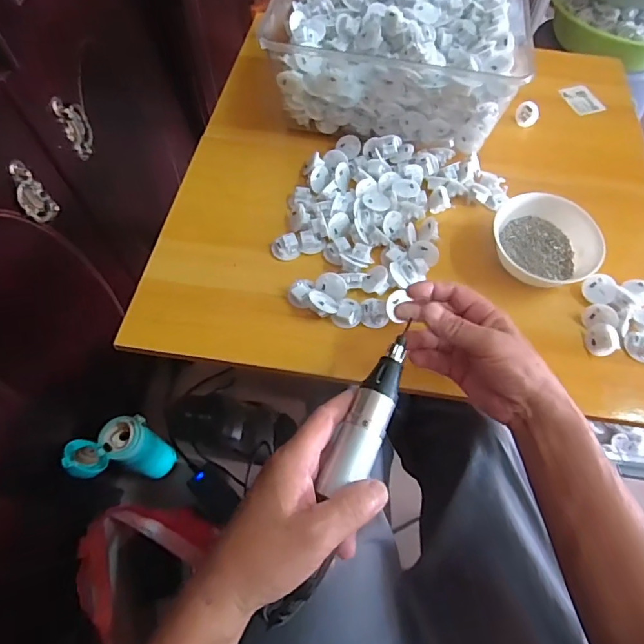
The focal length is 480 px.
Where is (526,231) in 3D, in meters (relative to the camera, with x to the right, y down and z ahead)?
(0.236, -0.106, 0.525)

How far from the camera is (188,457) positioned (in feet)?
2.980

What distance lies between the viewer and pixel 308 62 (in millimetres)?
520

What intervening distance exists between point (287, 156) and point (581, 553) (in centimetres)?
49.6

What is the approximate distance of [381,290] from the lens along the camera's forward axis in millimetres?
496

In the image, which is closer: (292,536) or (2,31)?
(292,536)

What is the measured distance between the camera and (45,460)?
698 millimetres

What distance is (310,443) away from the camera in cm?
34.8

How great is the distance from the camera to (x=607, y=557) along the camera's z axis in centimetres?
34.3

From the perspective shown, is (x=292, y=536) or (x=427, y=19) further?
(x=427, y=19)

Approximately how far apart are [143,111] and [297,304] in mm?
448

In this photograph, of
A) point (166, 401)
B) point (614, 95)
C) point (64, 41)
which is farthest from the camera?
point (166, 401)

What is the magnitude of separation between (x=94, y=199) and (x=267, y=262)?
0.962 feet

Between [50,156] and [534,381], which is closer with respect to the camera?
[534,381]

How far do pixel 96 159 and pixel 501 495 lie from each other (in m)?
0.634

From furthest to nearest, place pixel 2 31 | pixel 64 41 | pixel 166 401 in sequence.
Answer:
1. pixel 166 401
2. pixel 64 41
3. pixel 2 31

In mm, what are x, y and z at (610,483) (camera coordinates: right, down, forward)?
(210, 114, 353)

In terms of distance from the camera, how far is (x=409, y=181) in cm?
54.5

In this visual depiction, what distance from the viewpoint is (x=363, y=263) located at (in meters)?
0.504

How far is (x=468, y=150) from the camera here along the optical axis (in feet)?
1.858

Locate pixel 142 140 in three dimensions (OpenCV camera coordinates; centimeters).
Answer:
(-28.0, -28.8, 73.0)

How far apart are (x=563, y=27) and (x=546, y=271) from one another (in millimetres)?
763

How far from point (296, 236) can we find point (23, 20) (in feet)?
1.103
